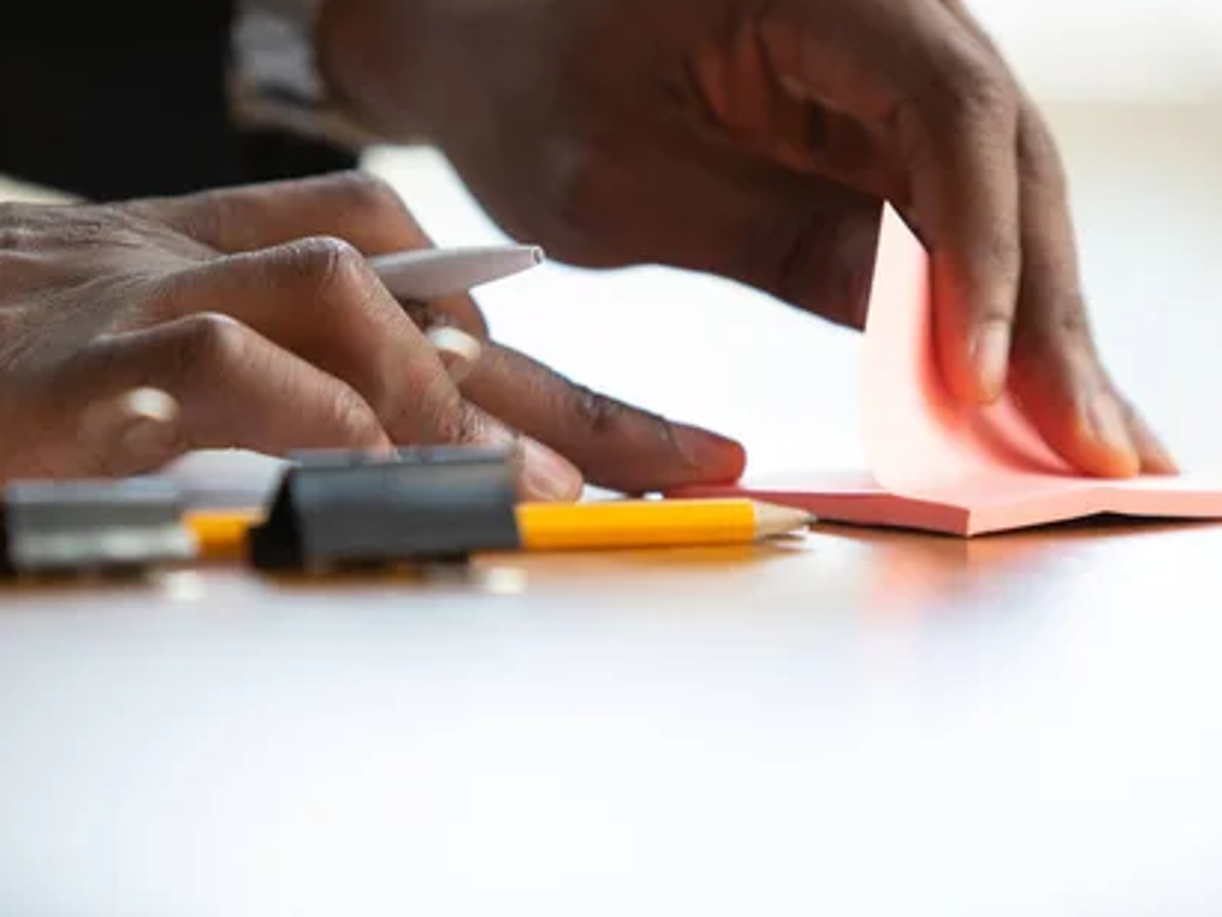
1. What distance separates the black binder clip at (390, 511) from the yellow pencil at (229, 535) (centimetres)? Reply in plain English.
Taking depth into account, the black binder clip at (390, 511) and the yellow pencil at (229, 535) are 3.1 cm apart.
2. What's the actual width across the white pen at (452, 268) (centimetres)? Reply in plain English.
In reality, the white pen at (452, 268) is 0.8 cm wide.
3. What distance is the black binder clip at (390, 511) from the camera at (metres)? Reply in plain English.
The distance from the camera to the black binder clip at (390, 511) is 0.474 m.
